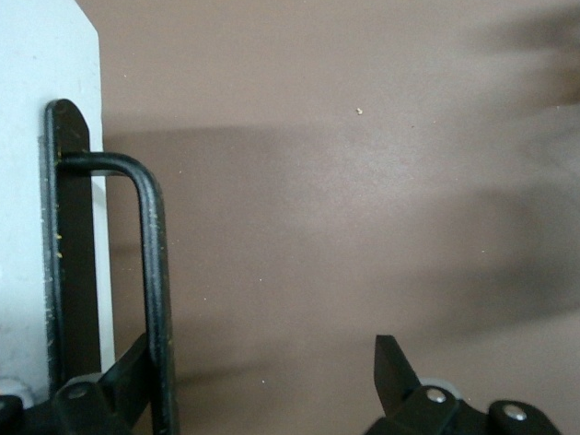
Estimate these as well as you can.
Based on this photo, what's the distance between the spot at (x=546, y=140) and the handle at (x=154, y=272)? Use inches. approx. 13.8 in
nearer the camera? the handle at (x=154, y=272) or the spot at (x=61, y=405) the spot at (x=61, y=405)
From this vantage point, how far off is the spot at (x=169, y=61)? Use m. approx. 0.292 m
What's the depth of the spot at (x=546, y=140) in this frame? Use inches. approx. 12.6 in
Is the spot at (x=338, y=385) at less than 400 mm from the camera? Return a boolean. true
